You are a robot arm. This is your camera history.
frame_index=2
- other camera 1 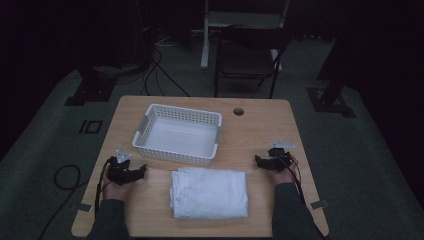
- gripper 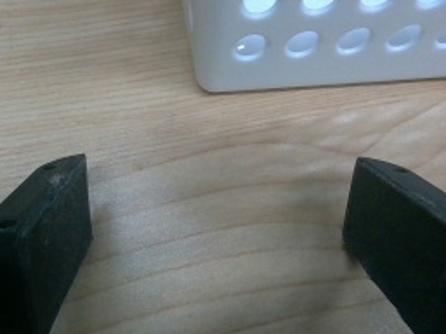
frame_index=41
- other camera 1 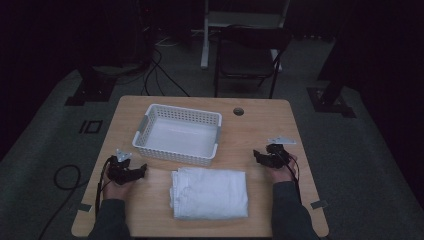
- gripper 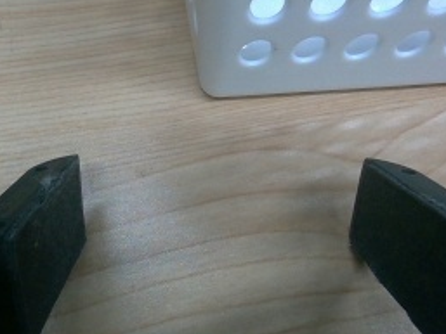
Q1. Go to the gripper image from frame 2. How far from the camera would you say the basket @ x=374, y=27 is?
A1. 4.7 inches from the camera.

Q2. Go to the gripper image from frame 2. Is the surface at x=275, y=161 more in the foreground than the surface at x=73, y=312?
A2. no

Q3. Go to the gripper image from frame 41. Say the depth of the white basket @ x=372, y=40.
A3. That's 4.8 inches.

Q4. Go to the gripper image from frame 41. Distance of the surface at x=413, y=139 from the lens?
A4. About 5.2 inches from the camera.

